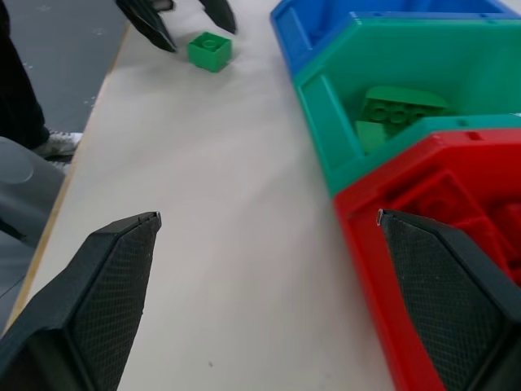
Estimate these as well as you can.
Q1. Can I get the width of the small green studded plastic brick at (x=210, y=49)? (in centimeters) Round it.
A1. Somewhere near 4 cm.

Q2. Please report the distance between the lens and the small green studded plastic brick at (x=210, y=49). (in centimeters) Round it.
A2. Close to 30 cm.

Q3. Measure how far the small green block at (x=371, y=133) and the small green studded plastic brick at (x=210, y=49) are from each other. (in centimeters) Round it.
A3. 18 cm or so.

